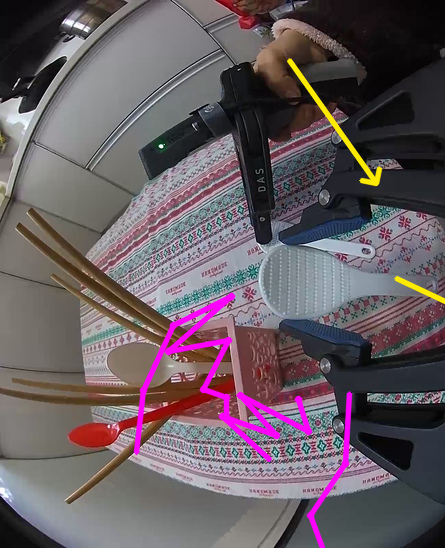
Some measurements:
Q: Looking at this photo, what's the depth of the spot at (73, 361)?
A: 0.708 m.
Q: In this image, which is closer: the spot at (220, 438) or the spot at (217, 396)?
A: The spot at (217, 396).
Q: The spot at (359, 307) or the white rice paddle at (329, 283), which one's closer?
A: The white rice paddle at (329, 283).
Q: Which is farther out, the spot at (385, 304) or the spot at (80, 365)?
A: The spot at (80, 365).
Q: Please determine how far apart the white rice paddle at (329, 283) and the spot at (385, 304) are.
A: 0.106 m.
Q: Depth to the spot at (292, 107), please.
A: 0.127 m.
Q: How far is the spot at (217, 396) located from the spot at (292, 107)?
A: 0.251 m.
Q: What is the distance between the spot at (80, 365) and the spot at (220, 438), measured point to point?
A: 0.886 m.
